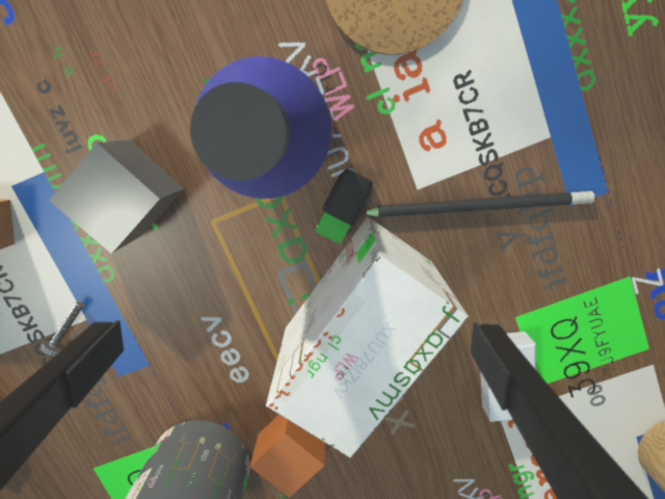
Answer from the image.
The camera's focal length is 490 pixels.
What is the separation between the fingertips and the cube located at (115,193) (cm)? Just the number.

18.4

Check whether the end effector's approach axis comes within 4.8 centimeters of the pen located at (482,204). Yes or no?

no

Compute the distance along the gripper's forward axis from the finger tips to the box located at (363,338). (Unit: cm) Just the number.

8.6

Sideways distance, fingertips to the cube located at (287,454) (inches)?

0.8 left

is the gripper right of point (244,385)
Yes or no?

yes

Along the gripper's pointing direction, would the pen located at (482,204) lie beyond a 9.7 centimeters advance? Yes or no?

yes

